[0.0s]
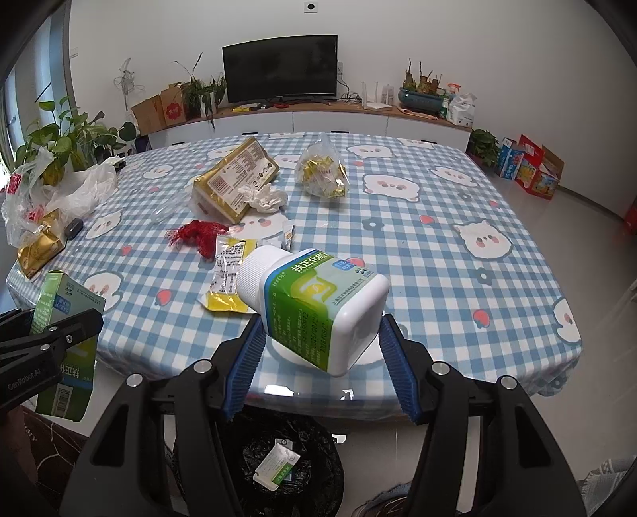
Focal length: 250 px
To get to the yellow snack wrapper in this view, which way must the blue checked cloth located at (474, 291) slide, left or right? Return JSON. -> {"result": "left"}
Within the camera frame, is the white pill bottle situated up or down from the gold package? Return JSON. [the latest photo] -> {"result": "down"}
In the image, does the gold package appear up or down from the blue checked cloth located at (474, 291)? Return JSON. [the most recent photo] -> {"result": "up"}
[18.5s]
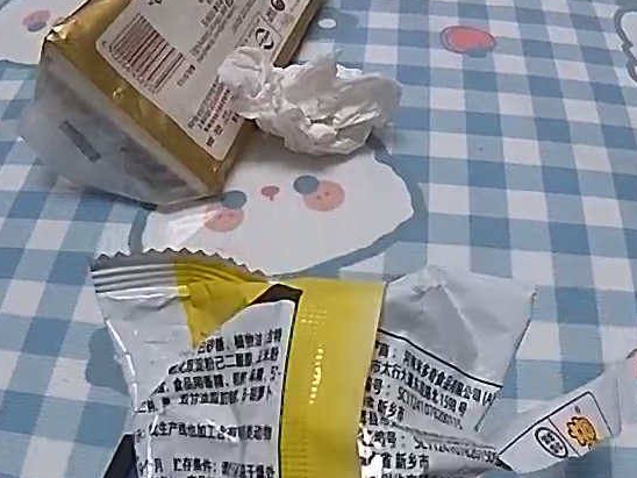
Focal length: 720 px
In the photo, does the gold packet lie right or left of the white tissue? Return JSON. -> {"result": "left"}
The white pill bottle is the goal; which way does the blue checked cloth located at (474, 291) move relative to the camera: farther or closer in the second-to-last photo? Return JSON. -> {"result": "closer"}
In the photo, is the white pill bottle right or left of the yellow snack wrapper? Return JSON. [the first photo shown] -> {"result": "right"}
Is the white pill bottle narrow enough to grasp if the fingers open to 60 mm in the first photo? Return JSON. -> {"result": true}
